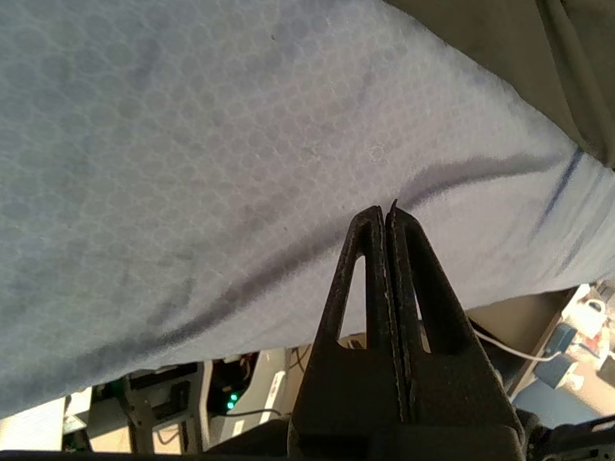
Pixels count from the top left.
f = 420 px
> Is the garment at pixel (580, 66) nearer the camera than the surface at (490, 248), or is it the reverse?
The garment at pixel (580, 66).
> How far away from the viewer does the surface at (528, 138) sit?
31.9 cm.
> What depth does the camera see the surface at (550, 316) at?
122.5 cm.
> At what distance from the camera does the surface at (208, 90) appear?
14.9 cm.
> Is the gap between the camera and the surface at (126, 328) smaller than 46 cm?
Yes.
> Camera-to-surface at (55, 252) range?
15.2 cm.
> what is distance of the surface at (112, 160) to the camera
14.4 cm.
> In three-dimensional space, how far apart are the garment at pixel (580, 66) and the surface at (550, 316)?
116.5 cm.
